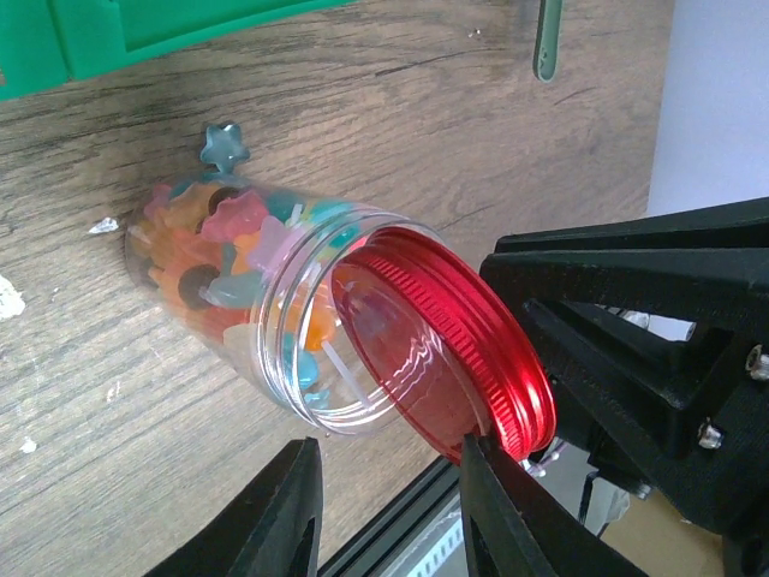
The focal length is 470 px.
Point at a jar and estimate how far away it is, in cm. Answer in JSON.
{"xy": [334, 301], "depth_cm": 11.6}
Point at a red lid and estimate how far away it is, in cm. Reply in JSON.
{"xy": [439, 341], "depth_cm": 9.4}
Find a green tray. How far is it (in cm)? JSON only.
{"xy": [54, 41], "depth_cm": 12.1}
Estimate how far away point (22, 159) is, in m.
0.157
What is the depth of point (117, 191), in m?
0.179
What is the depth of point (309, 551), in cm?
8.3
